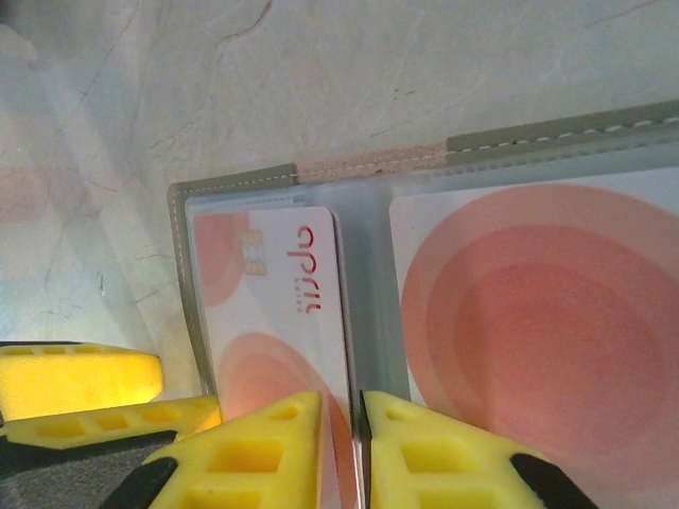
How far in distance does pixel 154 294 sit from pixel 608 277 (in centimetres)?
16.0

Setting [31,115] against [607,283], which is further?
[31,115]

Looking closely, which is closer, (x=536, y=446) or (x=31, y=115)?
(x=536, y=446)

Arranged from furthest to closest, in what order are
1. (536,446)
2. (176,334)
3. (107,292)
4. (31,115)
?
1. (31,115)
2. (107,292)
3. (176,334)
4. (536,446)

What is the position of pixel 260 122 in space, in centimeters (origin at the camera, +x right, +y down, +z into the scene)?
(-2.1, -3.8, 11.8)

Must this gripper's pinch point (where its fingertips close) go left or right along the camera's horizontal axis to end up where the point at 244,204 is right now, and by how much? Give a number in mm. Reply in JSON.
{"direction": "left", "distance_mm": 29}

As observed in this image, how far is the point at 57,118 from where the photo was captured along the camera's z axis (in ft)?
0.712

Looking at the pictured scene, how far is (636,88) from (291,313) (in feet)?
0.263

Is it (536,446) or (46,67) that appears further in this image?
(46,67)

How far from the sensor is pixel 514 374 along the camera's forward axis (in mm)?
78

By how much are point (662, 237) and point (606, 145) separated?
0.055 feet

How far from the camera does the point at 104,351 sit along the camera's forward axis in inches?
6.64

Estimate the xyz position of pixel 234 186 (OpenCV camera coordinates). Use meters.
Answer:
(-0.031, -0.022, 0.130)

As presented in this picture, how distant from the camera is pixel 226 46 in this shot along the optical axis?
4.86 inches

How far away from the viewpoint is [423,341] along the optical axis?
89mm

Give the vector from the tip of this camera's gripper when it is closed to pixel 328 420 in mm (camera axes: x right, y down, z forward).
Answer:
(-3, 4, 6)

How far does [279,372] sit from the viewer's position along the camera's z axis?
0.110 meters

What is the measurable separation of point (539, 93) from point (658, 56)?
0.65 inches

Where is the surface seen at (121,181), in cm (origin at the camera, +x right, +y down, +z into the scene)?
(-9.2, -3.2, 17.9)

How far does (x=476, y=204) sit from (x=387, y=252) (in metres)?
0.025

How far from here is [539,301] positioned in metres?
0.073

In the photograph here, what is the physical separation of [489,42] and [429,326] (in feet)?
0.183

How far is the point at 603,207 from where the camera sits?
2.56 inches

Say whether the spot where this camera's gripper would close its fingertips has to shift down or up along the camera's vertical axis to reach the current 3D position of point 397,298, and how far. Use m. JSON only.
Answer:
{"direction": "up", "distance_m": 0.025}

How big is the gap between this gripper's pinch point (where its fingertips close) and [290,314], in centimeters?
2.6

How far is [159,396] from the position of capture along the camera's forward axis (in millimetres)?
182

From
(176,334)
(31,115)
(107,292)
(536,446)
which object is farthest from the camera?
(31,115)
